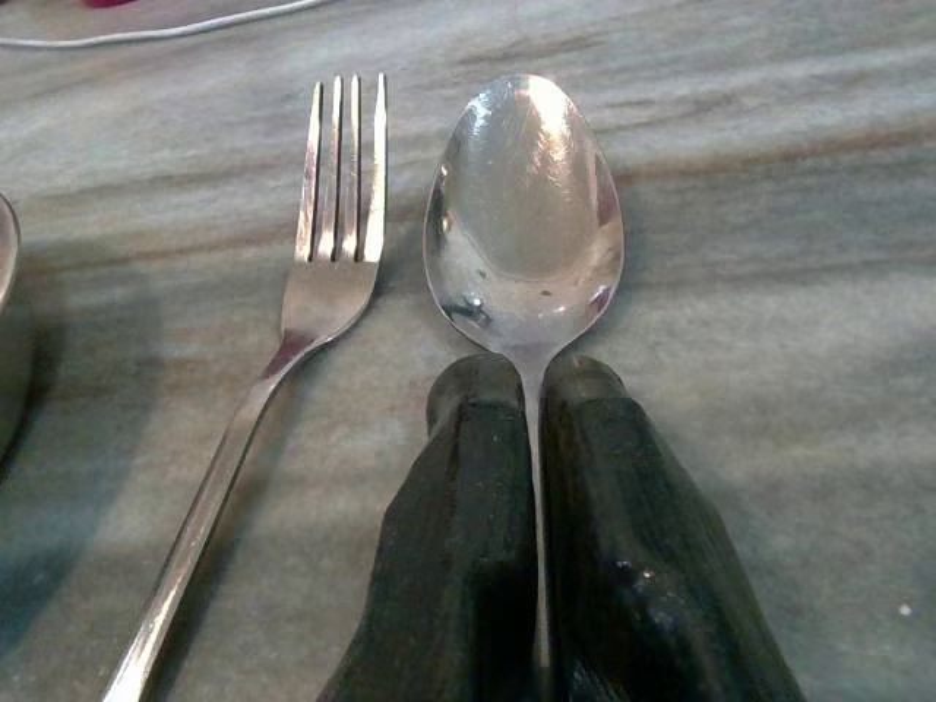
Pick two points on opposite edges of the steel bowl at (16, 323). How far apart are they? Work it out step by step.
Physical size: about 4.7 cm
Edges: (16, 220), (16, 430)
Size in pixels = 430 - 220 = 210 px
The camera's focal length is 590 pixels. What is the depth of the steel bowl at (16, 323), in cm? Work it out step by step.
Distance = focal length * physical size / size in pixels = 590 * 4.7 / 210 = 13.2 cm
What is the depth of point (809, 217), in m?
0.119
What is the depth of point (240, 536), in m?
0.101
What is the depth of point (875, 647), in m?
0.073
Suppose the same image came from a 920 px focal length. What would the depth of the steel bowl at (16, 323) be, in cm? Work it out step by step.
Distance = focal length * physical size / size in pixels = 920 * 4.7 / 210 = 20.6 cm
